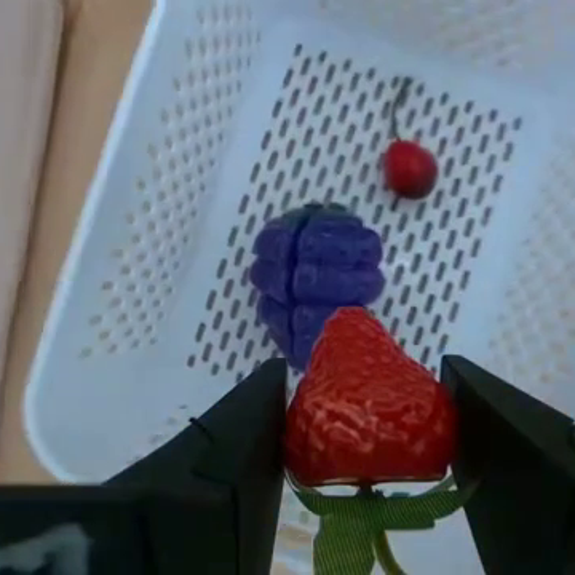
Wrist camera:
**To shove the small red cherry at (408, 166) toward the middle of the image, which side of it do you press on, left or right?**
right

**If the image is covered over from the top downward, is the red toy strawberry at (368, 406) hidden before the small red cherry at (408, 166)?**
no

